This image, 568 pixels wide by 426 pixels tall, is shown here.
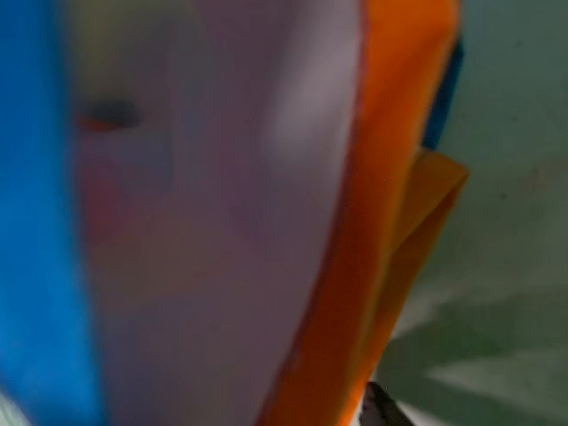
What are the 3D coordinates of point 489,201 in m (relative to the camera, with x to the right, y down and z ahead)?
(0.050, -0.002, 0.079)

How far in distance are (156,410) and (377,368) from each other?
0.069 m

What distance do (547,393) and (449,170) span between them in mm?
58

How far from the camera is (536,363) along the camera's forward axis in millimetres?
79

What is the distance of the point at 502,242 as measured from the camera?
0.079 meters

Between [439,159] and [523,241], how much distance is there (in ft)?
0.087

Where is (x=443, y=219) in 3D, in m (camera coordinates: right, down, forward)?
(0.042, 0.002, 0.083)

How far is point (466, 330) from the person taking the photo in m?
0.085

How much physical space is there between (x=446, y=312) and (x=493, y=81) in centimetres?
5.6

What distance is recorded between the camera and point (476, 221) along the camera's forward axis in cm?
8.1

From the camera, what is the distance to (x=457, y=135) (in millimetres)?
80

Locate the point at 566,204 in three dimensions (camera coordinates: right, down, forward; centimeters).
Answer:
(6.3, -0.2, 7.3)

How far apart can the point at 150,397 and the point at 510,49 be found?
0.117m

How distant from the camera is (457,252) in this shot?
84 millimetres

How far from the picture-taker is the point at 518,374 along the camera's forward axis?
8.1 cm

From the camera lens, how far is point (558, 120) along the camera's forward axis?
7.2cm

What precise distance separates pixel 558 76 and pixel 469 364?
0.225 feet

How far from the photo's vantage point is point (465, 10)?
0.252 feet
